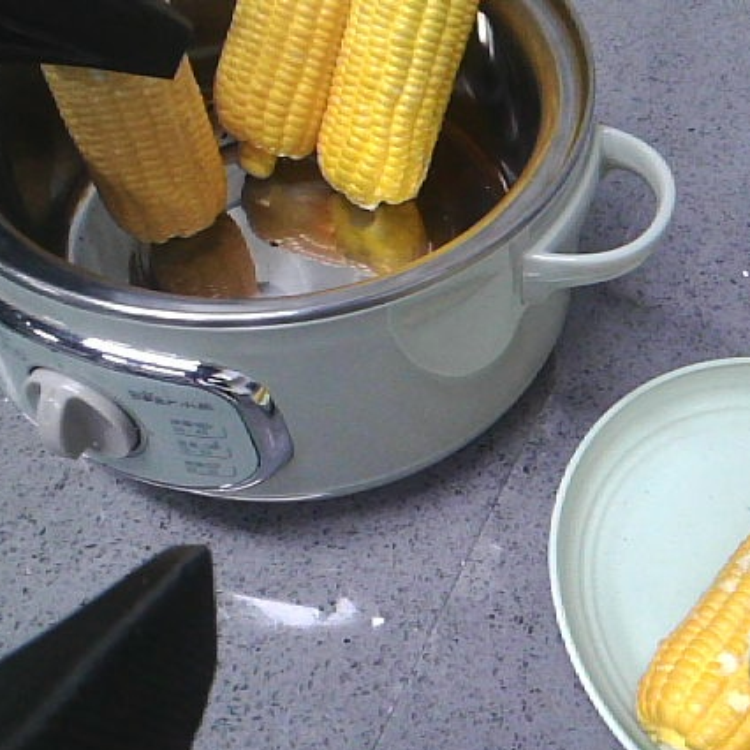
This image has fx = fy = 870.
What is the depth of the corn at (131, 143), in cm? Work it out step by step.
Actual span ≈ 4.8 cm
Endpoints: (85, 160), (206, 118)
Apparent span = sqrt((206 - 85)^2 + (160 - 118)^2) = 128 px
Depth = focal length * actual span / apparent span = 870 * 4.8 / 128 = 32.6 cm
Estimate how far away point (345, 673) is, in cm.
33.0
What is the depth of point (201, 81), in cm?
40.6
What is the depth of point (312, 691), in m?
0.326
